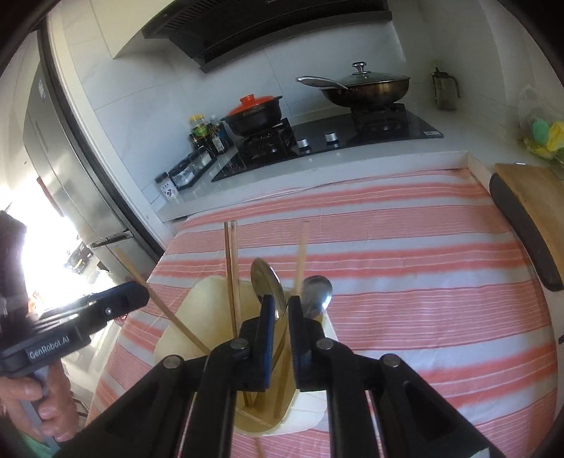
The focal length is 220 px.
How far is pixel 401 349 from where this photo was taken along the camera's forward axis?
20.5 cm

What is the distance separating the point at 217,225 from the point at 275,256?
0.246m

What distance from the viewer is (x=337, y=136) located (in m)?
0.604

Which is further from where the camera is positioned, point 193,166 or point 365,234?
point 193,166

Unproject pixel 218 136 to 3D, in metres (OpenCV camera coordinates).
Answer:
(-0.299, -0.532, 0.958)

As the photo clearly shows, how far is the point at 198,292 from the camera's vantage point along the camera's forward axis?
0.236 metres

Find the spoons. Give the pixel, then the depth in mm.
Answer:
(268,282), 172 mm

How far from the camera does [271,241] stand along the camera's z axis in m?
0.442

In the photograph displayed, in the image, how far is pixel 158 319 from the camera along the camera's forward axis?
39.4cm

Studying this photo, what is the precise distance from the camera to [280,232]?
0.453 meters

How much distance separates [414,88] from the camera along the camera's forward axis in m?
0.639

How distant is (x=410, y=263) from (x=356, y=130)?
50.7 centimetres

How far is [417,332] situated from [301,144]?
57.4 centimetres

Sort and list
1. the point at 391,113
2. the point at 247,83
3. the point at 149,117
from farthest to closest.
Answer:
the point at 247,83 > the point at 149,117 > the point at 391,113

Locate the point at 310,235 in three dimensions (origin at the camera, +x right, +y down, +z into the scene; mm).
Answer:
(62, -16, 414)

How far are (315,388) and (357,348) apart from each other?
200 millimetres

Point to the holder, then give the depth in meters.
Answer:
[185, 318], 0.219 meters

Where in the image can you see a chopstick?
(301, 254)

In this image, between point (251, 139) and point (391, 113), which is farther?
point (251, 139)

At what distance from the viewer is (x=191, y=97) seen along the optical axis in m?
0.907
